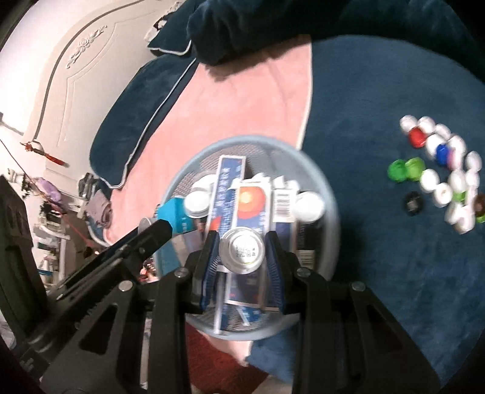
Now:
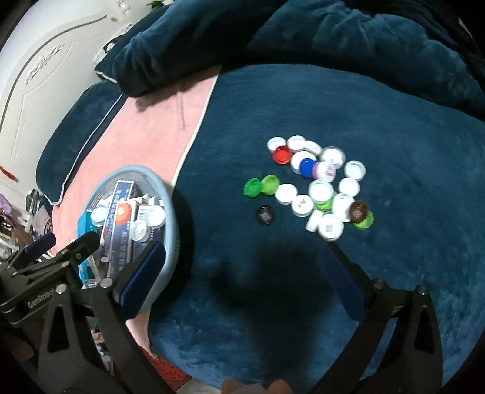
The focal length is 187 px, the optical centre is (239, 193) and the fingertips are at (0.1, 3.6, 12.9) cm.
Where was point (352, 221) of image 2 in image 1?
[476, 214]
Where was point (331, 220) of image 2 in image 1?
[464, 212]
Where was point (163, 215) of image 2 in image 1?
[320, 202]
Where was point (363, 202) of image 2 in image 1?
[483, 195]
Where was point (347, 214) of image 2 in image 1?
[473, 207]
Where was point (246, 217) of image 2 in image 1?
[394, 204]
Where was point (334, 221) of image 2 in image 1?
[466, 213]
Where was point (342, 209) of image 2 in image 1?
[470, 202]
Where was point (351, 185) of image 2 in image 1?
[474, 177]
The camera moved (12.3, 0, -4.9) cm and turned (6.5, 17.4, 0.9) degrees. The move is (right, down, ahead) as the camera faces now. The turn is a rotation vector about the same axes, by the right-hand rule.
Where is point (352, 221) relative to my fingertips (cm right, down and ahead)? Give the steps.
Match in image 1: (476, 214)
Lens distortion: too large to triangulate
Depth by eye ≈ 21.3 cm
Right of the camera ≈ 14.9 cm
Down from the camera ≈ 3.7 cm
From the fingertips = (right, down, depth) − fingertips = (14.9, 3.7, 21.3) − (0.1, 3.6, 12.9) = (14.8, 0.1, 8.4) cm
Between the fingers? no
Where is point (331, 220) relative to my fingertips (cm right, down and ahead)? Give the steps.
Match in image 1: (464, 212)
Lens distortion: too large to triangulate
Depth by eye ≈ 21.2 cm
Right of the camera ≈ 11.5 cm
Down from the camera ≈ 3.5 cm
From the fingertips = (right, down, depth) − fingertips = (11.5, 3.5, 21.2) − (0.1, 3.6, 12.9) = (11.4, -0.1, 8.3) cm
Between the fingers? no
